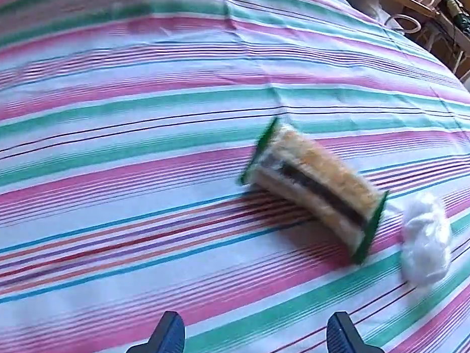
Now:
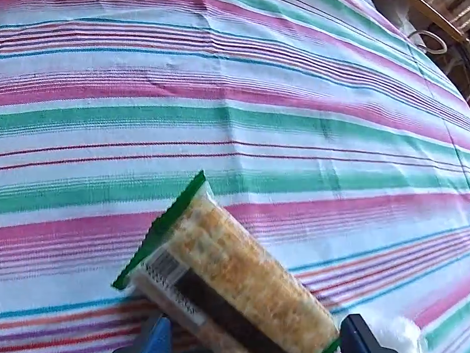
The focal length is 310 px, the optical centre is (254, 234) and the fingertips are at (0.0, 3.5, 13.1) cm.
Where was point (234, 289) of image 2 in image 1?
[314, 169]
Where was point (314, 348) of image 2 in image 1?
[370, 204]
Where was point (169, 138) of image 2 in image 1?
[242, 107]
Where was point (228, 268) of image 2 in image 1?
[307, 158]
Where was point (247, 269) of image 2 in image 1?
[318, 158]
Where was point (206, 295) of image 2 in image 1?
[299, 173]
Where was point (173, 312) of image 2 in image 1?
[280, 190]
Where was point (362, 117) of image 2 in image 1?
[361, 85]
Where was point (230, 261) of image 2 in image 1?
[307, 154]
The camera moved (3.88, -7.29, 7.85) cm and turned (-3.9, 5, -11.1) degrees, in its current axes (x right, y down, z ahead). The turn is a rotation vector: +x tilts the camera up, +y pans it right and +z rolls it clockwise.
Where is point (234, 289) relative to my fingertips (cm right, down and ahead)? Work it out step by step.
Same point in image 1: (314, 169)
Lens distortion: small
Corrected for the turn = (314, 169) rotated by (3.9, -5, 11.1) degrees = (301, 158)
Disparity in y = 158 - 289 = -131 px
Pixels from centre = 158 - 234 = -76 px
Depth = (focal length × move down - pixels from centre × move ahead) / disparity = (310 × (-7.29) - (-76) × 7.85) / (-131) = (-2259.9 - (-596.6)) / (-131) = -1663.3 / (-131) = 12.7 cm
Right of the camera = (x - centre x) × depth / focal length = (234 - 254) × 12.7 / 310 = -0.8 cm
Down from the camera = (y - centre y) × depth / focal length = (289 - 234) × 12.7 / 310 = 2.3 cm
From the fingertips = (right, down, depth) - fingertips = (-0.8, 2.3, 12.7) - (0.0, 3.5, 13.1) = (-0.8, -1.2, -0.4) cm
Between the fingers? maybe
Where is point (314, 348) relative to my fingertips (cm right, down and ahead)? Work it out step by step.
Same point in image 1: (370, 204)
Lens distortion: small
Corrected for the turn = (370, 204) rotated by (3.9, -5, 11.1) degrees = (346, 204)
Disparity in y = 204 - 348 = -144 px
Pixels from centre = 204 - 234 = -30 px
Depth = (focal length × move down - pixels from centre × move ahead) / disparity = (310 × (-7.29) - (-30) × 7.85) / (-144) = (-2259.9 - (-235.5)) / (-144) = -2024.4 / (-144) = 14.1 cm
Right of the camera ≈ 2.9 cm
Down from the camera ≈ 5.5 cm
From the fingertips = (right, down, depth) - fingertips = (2.9, 5.5, 14.1) - (0.0, 3.5, 13.1) = (2.9, 2.0, 1.0) cm
Between the fingers? no
